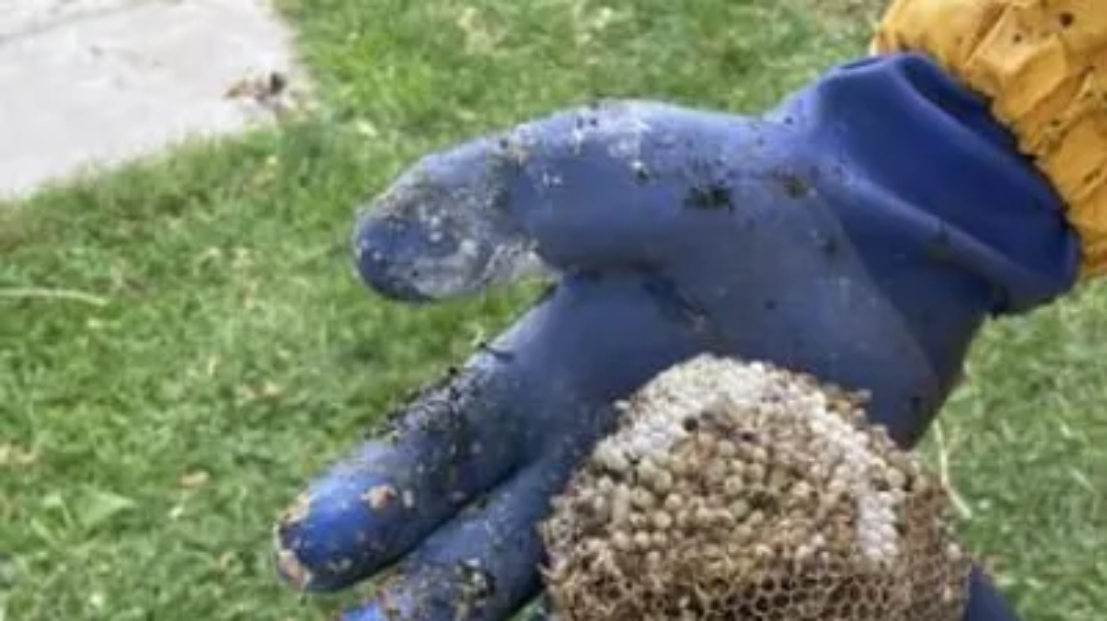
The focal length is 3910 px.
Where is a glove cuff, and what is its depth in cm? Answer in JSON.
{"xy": [937, 186], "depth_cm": 115.7}
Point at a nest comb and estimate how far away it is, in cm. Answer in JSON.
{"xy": [746, 578], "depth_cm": 113.3}
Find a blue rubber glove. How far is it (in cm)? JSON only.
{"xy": [625, 304], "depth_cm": 115.5}
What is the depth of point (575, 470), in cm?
115.2
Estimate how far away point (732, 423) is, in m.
1.128
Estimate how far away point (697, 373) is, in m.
1.134
